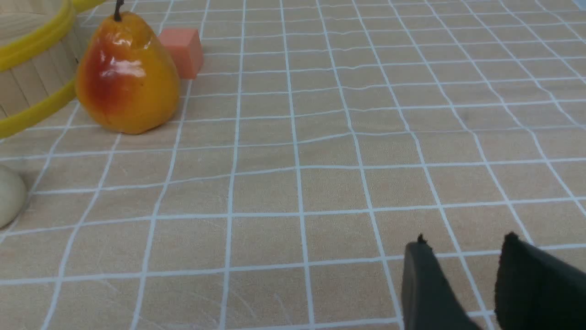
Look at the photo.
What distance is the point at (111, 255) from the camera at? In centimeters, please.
About 26.2 cm.
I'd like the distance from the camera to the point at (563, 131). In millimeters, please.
About 348 mm.
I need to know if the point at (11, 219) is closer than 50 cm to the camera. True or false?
True.
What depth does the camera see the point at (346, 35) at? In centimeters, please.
About 49.7 cm.
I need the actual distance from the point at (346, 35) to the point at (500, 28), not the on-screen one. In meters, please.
About 0.185 m.
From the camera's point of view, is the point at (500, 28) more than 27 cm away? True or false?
True.
